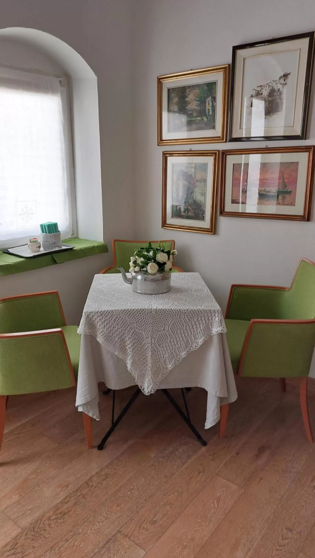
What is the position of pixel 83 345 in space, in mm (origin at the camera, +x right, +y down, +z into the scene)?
(-388, 347, 2031)

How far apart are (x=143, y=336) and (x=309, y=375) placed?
1.58m

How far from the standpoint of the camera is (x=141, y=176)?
3553 mm

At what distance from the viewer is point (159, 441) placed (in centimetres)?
230

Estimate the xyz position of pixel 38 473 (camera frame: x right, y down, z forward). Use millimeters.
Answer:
(-627, 1025, 2053)

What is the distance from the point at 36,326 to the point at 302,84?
2.35 m

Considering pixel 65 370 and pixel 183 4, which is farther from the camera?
pixel 183 4

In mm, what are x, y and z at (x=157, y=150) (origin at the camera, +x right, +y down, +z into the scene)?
(4, -1122, 3387)

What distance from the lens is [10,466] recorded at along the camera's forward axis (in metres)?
2.09

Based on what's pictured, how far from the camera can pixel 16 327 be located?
8.00ft

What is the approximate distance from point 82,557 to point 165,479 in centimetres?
55

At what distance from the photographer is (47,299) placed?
257 centimetres

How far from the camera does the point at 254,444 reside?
228 cm

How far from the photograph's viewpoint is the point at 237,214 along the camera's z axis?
300 cm

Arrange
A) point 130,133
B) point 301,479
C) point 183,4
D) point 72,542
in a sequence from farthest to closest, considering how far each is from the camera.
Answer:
1. point 130,133
2. point 183,4
3. point 301,479
4. point 72,542

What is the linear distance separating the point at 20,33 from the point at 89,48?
522mm

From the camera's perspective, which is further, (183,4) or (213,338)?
(183,4)

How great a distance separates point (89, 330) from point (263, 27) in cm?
233

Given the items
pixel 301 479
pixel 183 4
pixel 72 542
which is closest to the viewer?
pixel 72 542

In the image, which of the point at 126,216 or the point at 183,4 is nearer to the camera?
the point at 183,4

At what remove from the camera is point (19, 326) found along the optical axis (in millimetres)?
2451

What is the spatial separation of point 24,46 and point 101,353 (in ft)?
7.75

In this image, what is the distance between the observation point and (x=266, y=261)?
2949mm
